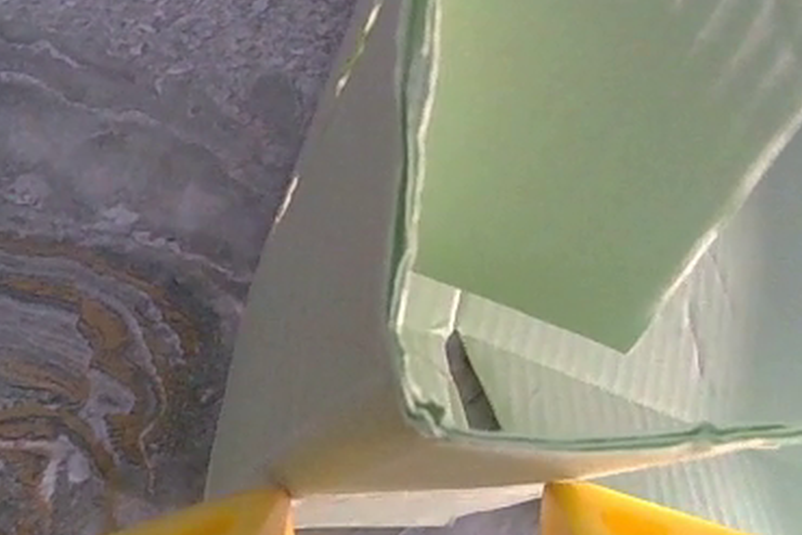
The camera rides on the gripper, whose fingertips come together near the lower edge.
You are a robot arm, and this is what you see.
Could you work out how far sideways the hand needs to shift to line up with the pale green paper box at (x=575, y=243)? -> 0.7 inches right
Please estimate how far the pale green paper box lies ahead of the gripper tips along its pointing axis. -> 0.5 inches
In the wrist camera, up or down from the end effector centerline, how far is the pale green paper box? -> 1.2 inches up
